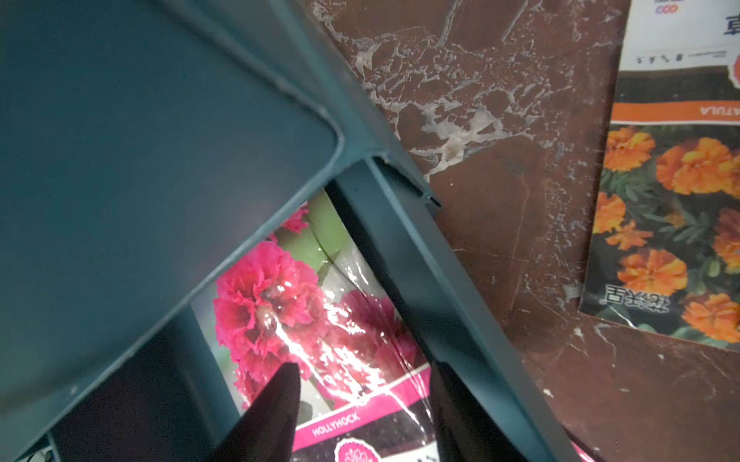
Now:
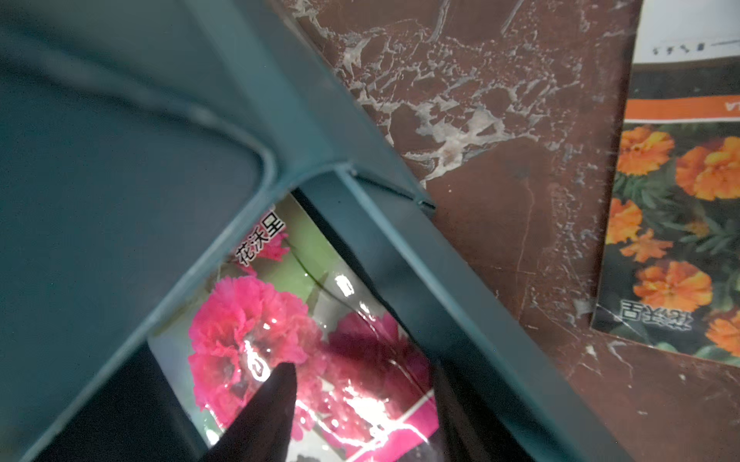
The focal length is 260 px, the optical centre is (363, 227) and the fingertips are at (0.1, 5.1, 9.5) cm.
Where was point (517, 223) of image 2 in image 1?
[512, 214]
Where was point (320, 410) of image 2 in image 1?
[317, 366]
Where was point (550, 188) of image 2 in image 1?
[543, 183]
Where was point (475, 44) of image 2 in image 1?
[477, 51]
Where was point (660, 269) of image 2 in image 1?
[641, 256]
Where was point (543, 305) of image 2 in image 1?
[535, 290]
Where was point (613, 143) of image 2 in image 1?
[601, 142]
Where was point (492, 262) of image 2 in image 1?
[489, 250]
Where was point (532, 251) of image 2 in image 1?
[526, 240]
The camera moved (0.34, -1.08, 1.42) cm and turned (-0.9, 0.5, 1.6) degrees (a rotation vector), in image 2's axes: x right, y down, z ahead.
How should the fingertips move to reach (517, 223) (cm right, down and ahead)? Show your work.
Same point in image 1: (512, 214)
Lens distortion: small
Corrected for the turn = (512, 214) rotated by (0.9, -0.5, -1.6) degrees = (509, 206)
Disparity in y = 206 - 223 = -17 px
Pixels from centre = 206 - 227 = -21 px
Depth = (focal length * move down - pixels from centre * move ahead) / disparity = (260 * (-1.08) - (-21) * 1.42) / (-17) = (-280.8 - (-29.82)) / (-17) = -250.98 / (-17) = 14.8 cm
Right of the camera = (x - centre x) * depth / focal length = (517 - 363) * 14.8 / 260 = 8.8 cm
Down from the camera = (y - centre y) * depth / focal length = (223 - 227) * 14.8 / 260 = -0.2 cm
From the fingertips = (right, down, depth) - fingertips = (8.8, -0.2, 14.8) - (0.1, 5.1, 9.5) = (8.7, -5.3, 5.3) cm
If I closed now, would that point be between the fingertips? no
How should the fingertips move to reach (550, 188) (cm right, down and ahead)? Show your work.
Same point in image 1: (543, 183)
Lens distortion: small
Corrected for the turn = (543, 183) rotated by (0.9, -0.5, -1.6) degrees = (539, 174)
Disparity in y = 174 - 188 = -14 px
Pixels from centre = 174 - 227 = -53 px
Depth = (focal length * move down - pixels from centre * move ahead) / disparity = (260 * (-1.08) - (-53) * 1.42) / (-14) = (-280.8 - (-75.26)) / (-14) = -205.54 / (-14) = 14.7 cm
Right of the camera: about 10.6 cm
Down from the camera: about -2.0 cm
From the fingertips = (right, down, depth) - fingertips = (10.6, -2.0, 14.7) - (0.1, 5.1, 9.5) = (10.5, -7.1, 5.2) cm
If I closed now, would that point be between the fingertips? no
